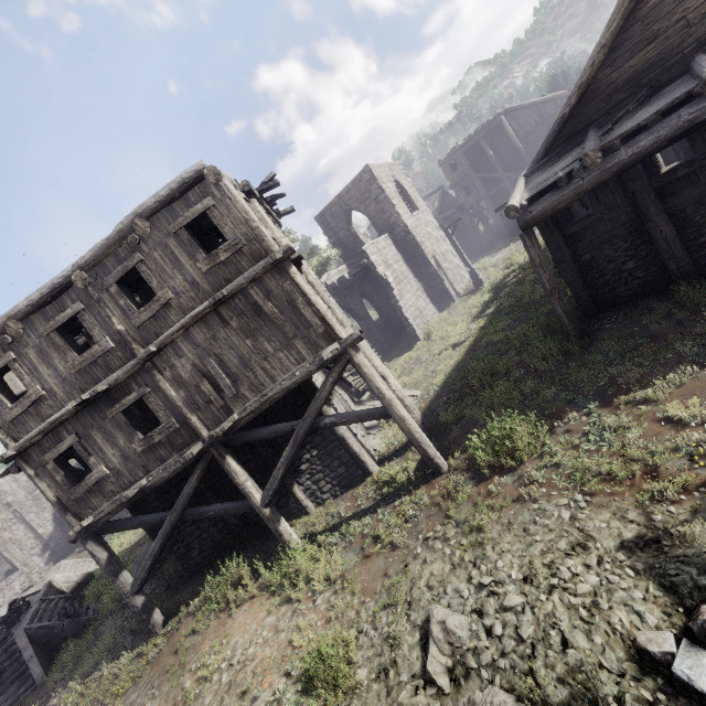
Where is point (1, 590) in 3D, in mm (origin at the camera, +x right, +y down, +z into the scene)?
(-30388, 20561, 30531)

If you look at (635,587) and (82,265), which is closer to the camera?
(635,587)

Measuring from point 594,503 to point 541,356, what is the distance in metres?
6.39

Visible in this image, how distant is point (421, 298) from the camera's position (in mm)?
24922

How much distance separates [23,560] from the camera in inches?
850

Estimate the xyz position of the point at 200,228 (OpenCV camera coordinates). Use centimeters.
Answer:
(-476, -387, 1100)

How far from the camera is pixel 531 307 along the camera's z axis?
54.7ft

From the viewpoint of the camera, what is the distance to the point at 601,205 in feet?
35.6

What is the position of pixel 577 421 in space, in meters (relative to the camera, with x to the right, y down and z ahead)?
(5.26, 1.61, 8.27)

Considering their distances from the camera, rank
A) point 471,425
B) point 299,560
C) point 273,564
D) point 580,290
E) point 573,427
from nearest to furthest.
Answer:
1. point 573,427
2. point 299,560
3. point 273,564
4. point 471,425
5. point 580,290

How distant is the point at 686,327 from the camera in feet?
28.8

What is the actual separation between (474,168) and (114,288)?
37.3m

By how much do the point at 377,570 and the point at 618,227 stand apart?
1203cm

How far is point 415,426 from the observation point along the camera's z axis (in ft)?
31.7

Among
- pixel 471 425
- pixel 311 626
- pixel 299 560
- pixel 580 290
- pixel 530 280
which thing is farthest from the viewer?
pixel 530 280

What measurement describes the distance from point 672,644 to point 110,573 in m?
12.5

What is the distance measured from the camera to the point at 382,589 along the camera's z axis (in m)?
7.39

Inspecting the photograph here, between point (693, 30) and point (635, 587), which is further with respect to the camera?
point (693, 30)

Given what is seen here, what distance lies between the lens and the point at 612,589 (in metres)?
4.97

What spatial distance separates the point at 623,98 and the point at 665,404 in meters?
8.40

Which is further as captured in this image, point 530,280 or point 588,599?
point 530,280

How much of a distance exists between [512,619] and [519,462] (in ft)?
10.8

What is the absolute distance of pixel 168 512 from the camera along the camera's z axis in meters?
10.2
